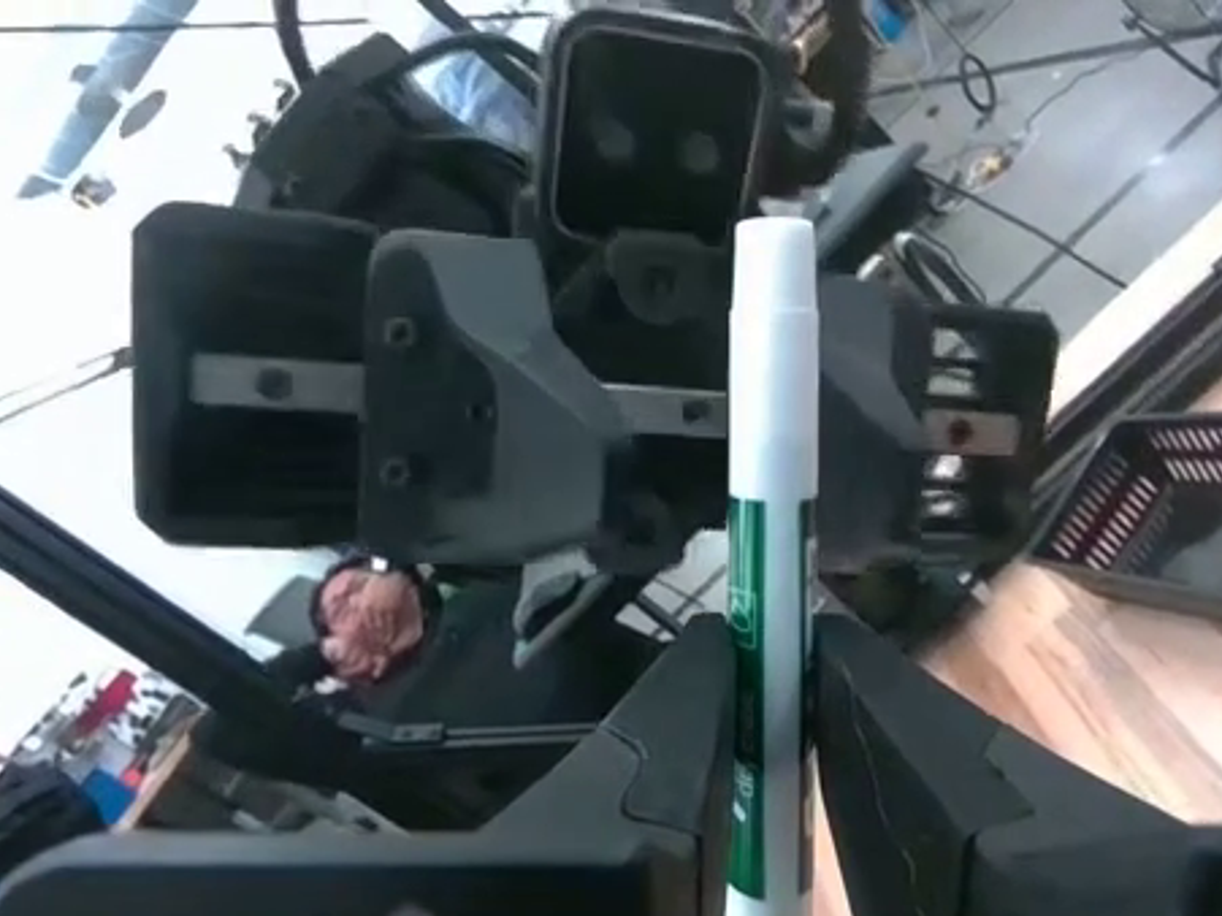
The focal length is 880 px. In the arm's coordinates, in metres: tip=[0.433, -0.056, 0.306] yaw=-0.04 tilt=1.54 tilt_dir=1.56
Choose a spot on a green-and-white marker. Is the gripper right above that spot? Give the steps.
Green-and-white marker: at (768, 489)
Where the gripper would land: below the image
Gap right in the image ≈ 0.014 m
Gap up in the image ≈ -0.004 m
Image right, in the arm's axes = (cos(yaw), sin(yaw)) = (cos(-0.04), sin(-0.04)) = (0.999, -0.040)
Image up, in the arm's axes = (-sin(yaw), cos(yaw)) = (0.040, 0.999)
Move = gap right × image right + gap up × image up = 0.014 × (0.999, -0.040) + (-0.004) × (0.040, 0.999) = (0.014, -0.005) m
New position = tip + move = (0.433, -0.056) + (0.014, -0.005) = (0.447, -0.061) m
Length of the move = √(0.014² + (-0.005)²) = 0.015 m
Lined up (within 0.02 m)? 0.015 < 0.02, so yes
